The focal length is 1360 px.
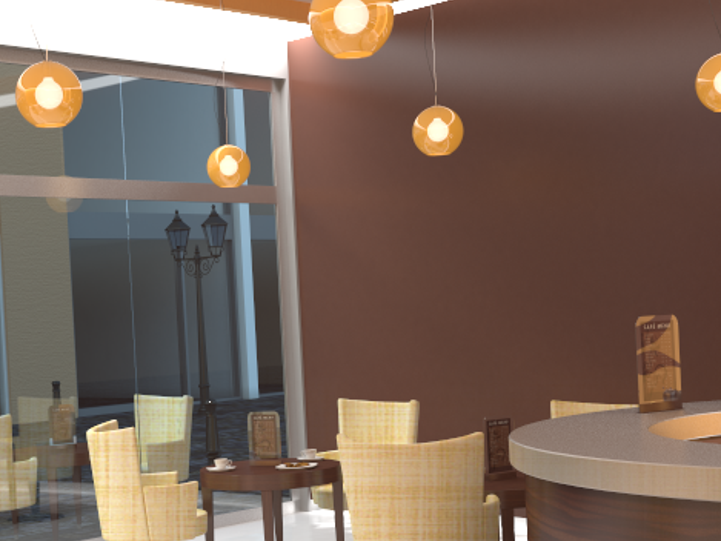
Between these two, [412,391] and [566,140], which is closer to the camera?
[566,140]

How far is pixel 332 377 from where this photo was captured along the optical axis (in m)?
10.8

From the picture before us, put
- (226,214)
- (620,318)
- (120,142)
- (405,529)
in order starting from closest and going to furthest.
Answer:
(405,529)
(620,318)
(120,142)
(226,214)

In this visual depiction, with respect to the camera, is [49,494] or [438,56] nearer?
[49,494]

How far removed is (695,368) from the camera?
27.8ft

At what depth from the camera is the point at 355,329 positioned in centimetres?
1063

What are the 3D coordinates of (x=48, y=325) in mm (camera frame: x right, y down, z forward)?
(-2147, 373, 9247)

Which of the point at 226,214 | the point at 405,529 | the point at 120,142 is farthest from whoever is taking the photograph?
the point at 226,214

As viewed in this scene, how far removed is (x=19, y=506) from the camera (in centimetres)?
897

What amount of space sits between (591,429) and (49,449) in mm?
4961

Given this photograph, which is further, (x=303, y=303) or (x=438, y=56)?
(x=303, y=303)

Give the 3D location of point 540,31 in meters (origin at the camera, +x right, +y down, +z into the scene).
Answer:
(1.20, -1.60, 9.41)

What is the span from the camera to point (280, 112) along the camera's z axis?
11096mm

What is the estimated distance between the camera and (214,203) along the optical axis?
10489 millimetres

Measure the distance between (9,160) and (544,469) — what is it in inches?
219

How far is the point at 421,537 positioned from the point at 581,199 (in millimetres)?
3592

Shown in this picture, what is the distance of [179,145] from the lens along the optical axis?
1026 cm

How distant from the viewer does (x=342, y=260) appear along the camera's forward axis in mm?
10718

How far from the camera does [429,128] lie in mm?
8018

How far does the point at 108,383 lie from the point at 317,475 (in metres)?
2.27

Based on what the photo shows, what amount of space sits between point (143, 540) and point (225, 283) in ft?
10.8

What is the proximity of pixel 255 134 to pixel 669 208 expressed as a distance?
3611 mm

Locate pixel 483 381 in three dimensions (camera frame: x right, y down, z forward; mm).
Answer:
(872, 799, 9804)
